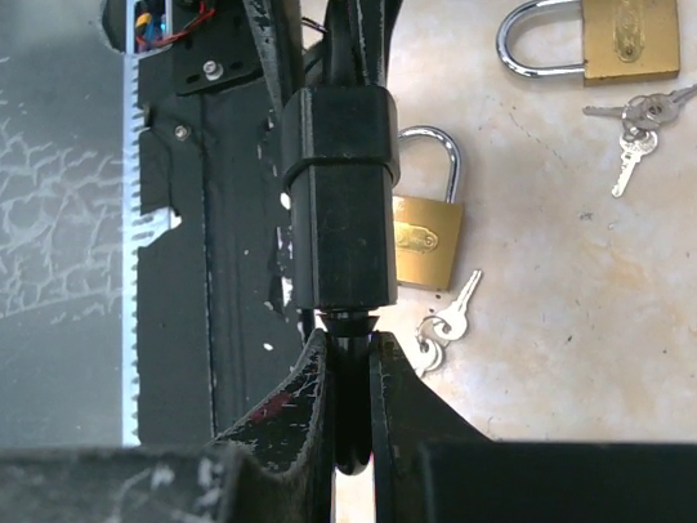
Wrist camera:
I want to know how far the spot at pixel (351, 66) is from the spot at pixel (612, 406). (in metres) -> 0.229
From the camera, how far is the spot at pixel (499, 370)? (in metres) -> 0.297
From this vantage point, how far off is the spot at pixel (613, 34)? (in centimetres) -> 30.8
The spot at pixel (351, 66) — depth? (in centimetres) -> 13.2
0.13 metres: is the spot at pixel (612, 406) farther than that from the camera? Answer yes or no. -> Yes
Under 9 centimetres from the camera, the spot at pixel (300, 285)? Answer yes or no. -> No
